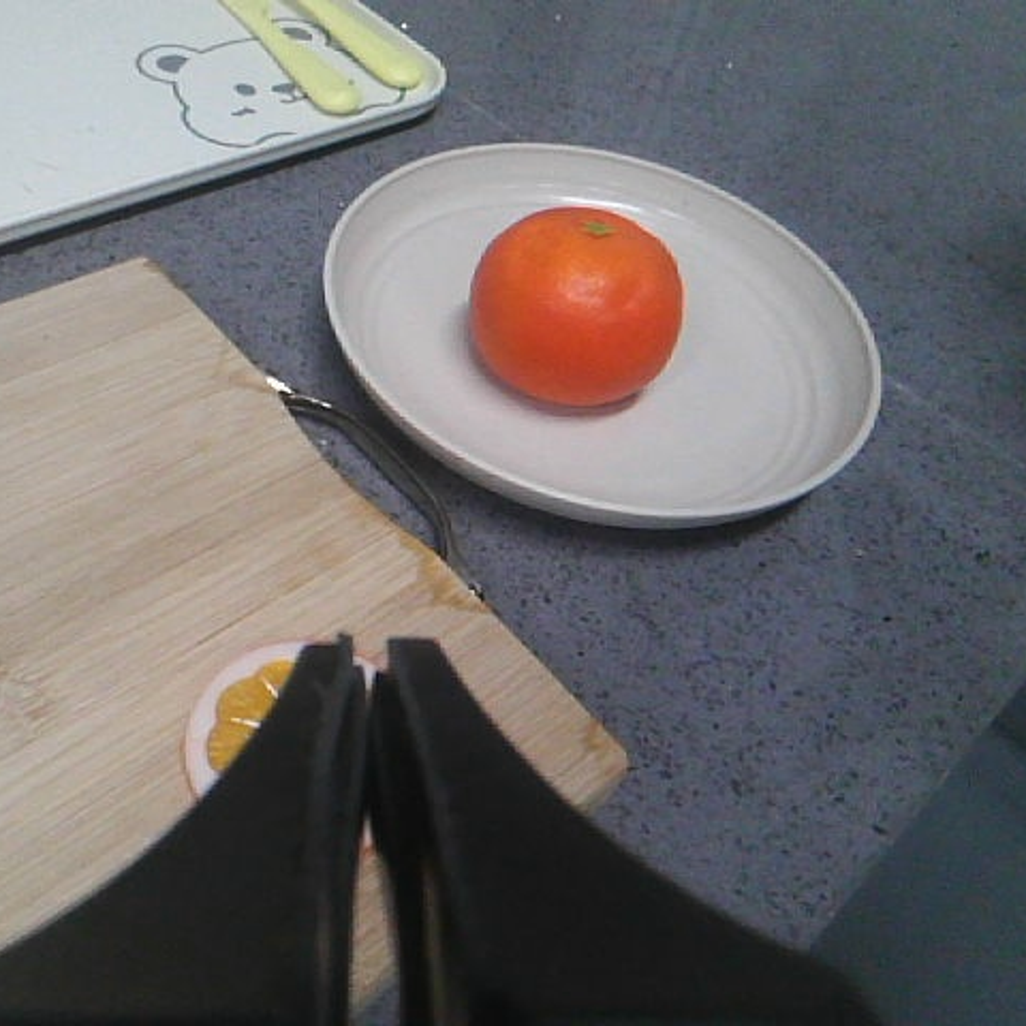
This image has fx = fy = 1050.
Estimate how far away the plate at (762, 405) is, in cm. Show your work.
Real span ≈ 19.5 cm
Edges: (324, 268), (876, 406)
Span in pixels = sqrt((876 - 324)^2 + (406 - 268)^2) = 569 px
Distance = focal length * real span / span in pixels = 1050 * 19.5 / 569 = 36.0 cm
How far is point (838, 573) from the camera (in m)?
0.34
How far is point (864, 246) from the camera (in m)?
0.47
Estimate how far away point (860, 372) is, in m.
0.38
